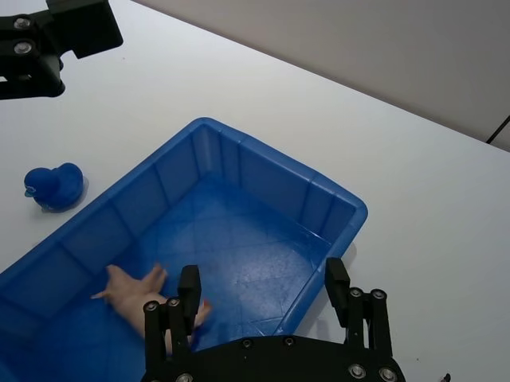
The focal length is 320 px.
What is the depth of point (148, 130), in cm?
39.6
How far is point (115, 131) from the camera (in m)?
0.395
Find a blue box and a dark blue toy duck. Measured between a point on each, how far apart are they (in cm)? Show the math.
Blue box: pixel (218, 202), depth ≈ 32.7 cm
Dark blue toy duck: pixel (56, 189), depth ≈ 30.7 cm
Gap in the image plane ≈ 15.9 cm
Depth gap = 32.7 - 30.7 = 2.0 cm
Distance = √(gap in the image plane² + depth gap²) = √(15.9² + 2.0²) = 16.0 cm
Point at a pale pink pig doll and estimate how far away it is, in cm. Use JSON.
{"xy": [128, 294], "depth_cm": 23.9}
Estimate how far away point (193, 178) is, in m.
0.330
